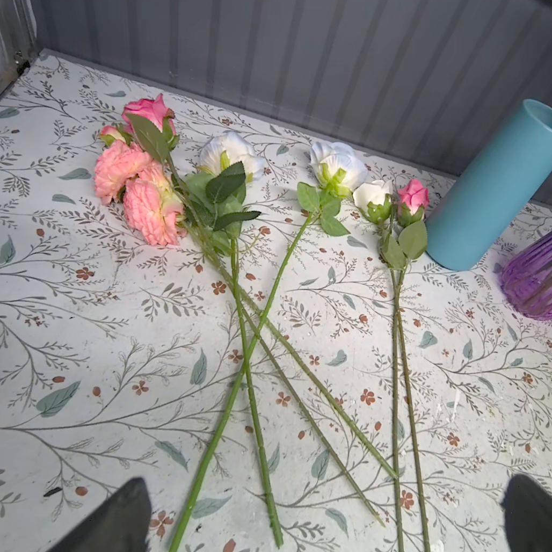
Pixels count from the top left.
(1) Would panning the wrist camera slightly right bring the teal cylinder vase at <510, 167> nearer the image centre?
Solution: yes
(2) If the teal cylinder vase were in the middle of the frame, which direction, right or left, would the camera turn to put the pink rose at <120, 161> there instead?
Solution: left
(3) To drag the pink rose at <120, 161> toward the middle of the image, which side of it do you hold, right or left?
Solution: right
